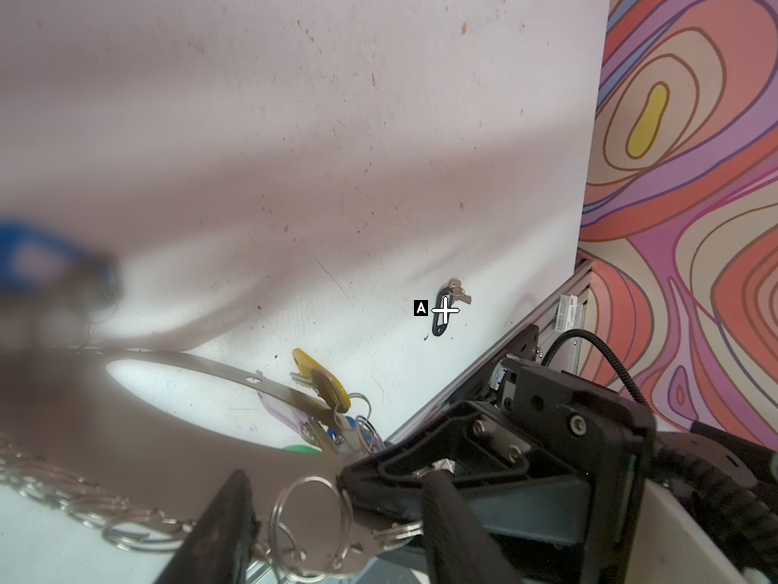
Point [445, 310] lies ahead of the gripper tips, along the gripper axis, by 27cm.
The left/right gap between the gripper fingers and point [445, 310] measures 11cm right.
